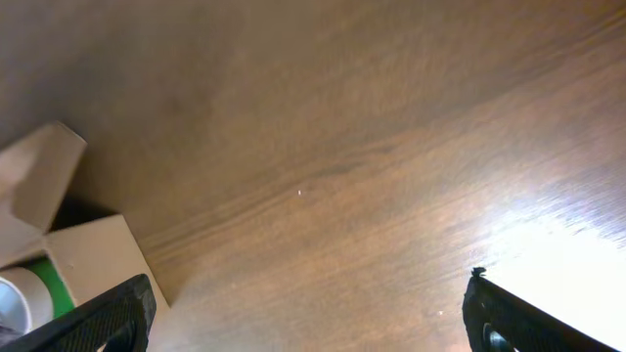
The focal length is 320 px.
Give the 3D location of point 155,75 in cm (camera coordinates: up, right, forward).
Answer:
(11.6, -18.2, 37.0)

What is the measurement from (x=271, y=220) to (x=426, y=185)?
0.566ft

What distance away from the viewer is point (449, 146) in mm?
319

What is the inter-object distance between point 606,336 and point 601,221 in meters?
0.12

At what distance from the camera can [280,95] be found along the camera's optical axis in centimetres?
34.5

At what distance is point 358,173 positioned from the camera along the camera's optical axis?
33.8cm

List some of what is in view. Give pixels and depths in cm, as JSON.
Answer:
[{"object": "tape", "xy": [28, 292], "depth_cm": 35.3}]

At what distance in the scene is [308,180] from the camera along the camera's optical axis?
34.8 centimetres

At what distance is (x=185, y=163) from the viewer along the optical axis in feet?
1.23

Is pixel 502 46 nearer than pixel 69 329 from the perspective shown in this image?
No

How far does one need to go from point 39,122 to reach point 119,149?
122mm

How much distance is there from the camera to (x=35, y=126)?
0.41 m

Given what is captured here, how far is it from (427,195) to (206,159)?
247 mm

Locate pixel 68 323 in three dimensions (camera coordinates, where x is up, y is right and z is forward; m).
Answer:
(-0.031, -0.050, 0.065)

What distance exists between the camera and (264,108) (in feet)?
1.15

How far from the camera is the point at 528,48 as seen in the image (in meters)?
0.30

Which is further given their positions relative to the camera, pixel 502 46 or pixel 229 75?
pixel 229 75

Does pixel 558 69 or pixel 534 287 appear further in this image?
pixel 534 287
